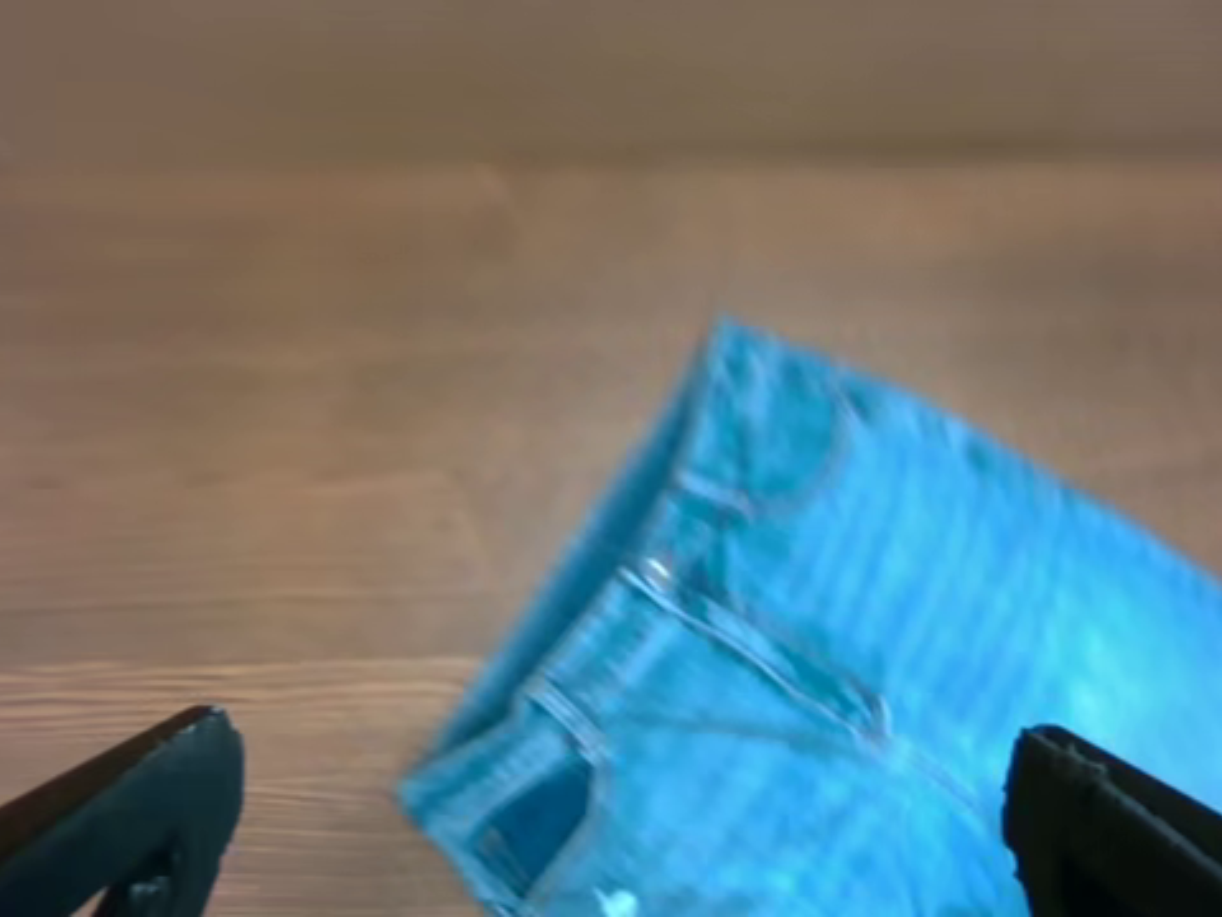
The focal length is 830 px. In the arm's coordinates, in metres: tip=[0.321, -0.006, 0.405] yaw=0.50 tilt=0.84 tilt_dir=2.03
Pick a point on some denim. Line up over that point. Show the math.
Denim: pixel (843, 597)
Where the gripper would land: (592, 788)
Offset right in the image ≈ 0.156 m
Offset up in the image ≈ 0.113 m
Image right, in the arm's axes = (cos(yaw), sin(yaw)) = (cos(0.50), sin(0.50)) = (0.878, 0.479)
Image up, in the arm's axes = (-sin(yaw), cos(yaw)) = (-0.479, 0.878)
Move = offset right × image right + offset up × image up = 0.156 × (0.878, 0.479) + 0.113 × (-0.479, 0.878) = (0.083, 0.174) m
Target = tip + move = (0.321, -0.006) + (0.083, 0.174) = (0.404, 0.168) m
Distance to move = √(0.083² + 0.174²) = 0.193 m
Lined up before the move (within 0.02 m)? 0.193 ≥ 0.02, so no
